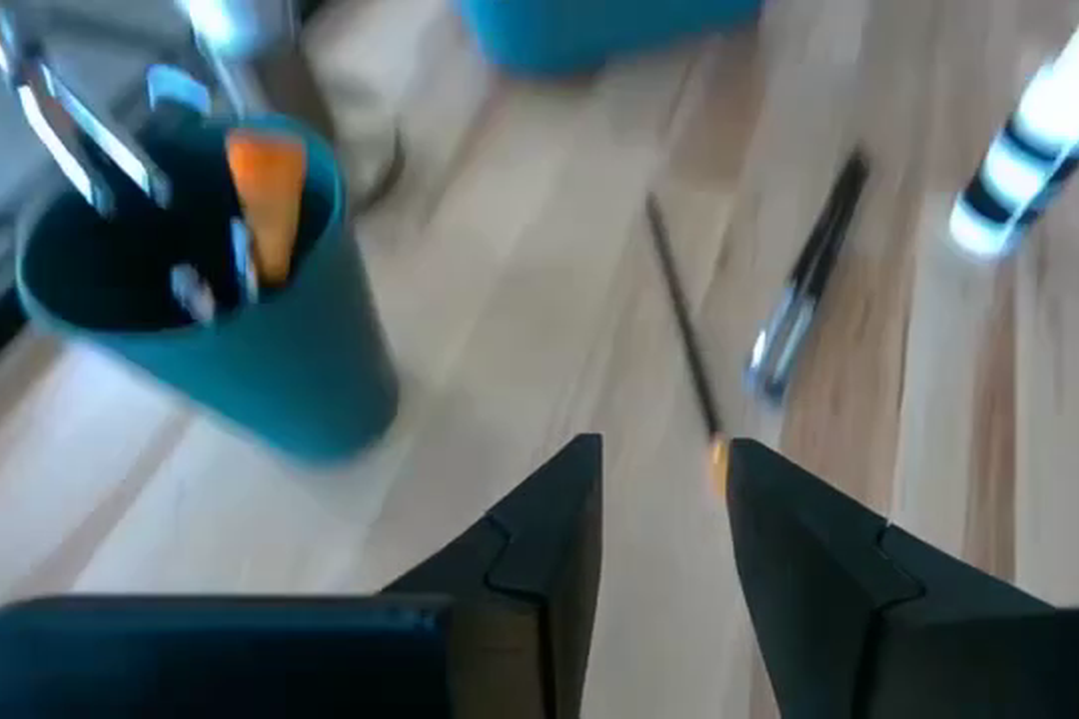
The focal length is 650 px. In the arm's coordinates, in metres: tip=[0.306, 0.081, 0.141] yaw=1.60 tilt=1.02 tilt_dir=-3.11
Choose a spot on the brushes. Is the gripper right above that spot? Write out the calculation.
Brushes: at (802, 280)
Going straight down, the gripper lands at: (642, 669)
Offset right in the picture ~ 0.075 m
Offset up in the picture ~ 0.156 m
Picture right, in the arm's axes = (cos(yaw), sin(yaw)) = (cos(1.60), sin(1.60)) = (-0.029, 1.000)
Picture up, in the arm's axes = (-sin(yaw), cos(yaw)) = (-1.000, -0.029)
Move = offset right * picture right + offset up * picture up = 0.075 * (-0.029, 1.000) + 0.156 * (-1.000, -0.029) = (-0.158, 0.070) m
Goal = tip + move = (0.306, 0.081) + (-0.158, 0.070) = (0.148, 0.151) m
Length of the move = sqrt((-0.158)**2 + 0.070**2) = 0.173 m
Lined up (within 0.02 m)? 0.173 >= 0.02, so no
